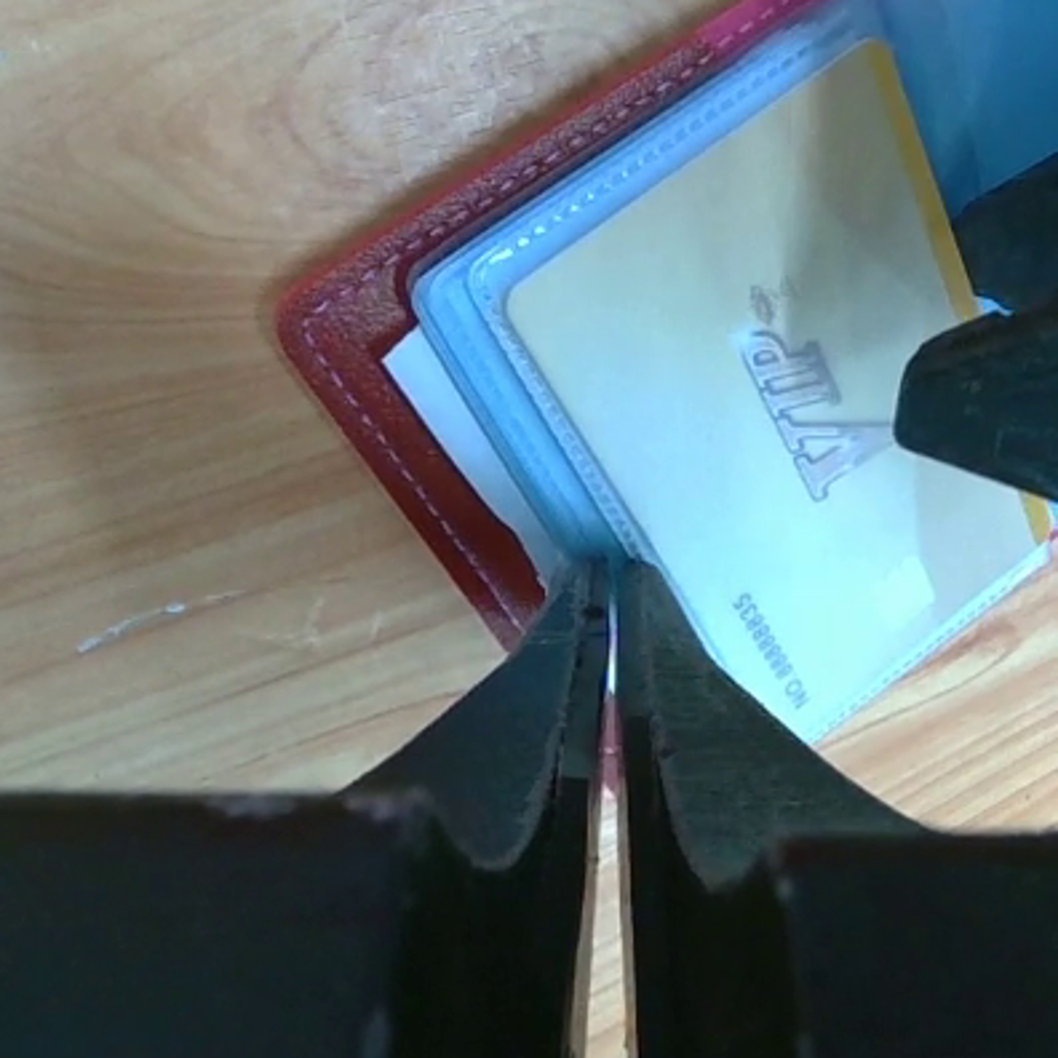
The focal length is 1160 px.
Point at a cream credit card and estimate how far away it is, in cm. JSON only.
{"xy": [720, 327], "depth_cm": 13.8}
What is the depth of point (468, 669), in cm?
15.5
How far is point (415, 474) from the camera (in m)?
0.139
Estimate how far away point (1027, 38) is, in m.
0.139
